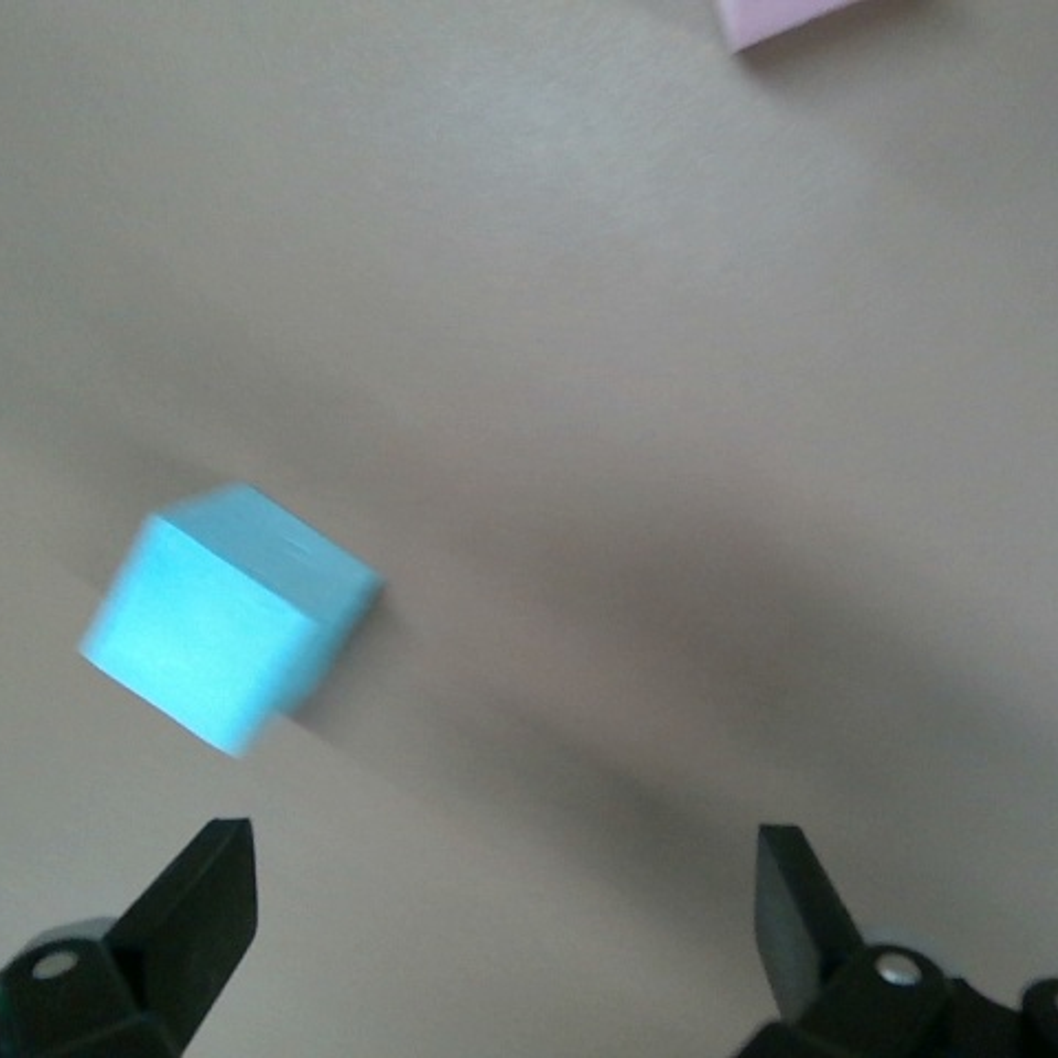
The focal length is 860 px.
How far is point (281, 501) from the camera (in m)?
0.327
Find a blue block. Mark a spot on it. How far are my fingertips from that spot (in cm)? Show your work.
Where the fingertips would meet: pixel (513, 843), depth ≈ 16.4 cm
Blue block: pixel (234, 605), depth ≈ 27.3 cm
Forward = object depth − fingertip depth = 27.3 − 16.4 = 10.9 cm
Right of the fingertips ≈ -9.7 cm
Down from the fingertips ≈ -3.6 cm
Straight-line distance = √(forward² + right² + down²) = √(10.9² + (-9.7)² + (-3.6)²) = 15.0 cm
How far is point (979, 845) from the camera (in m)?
0.311
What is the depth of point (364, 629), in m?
0.332
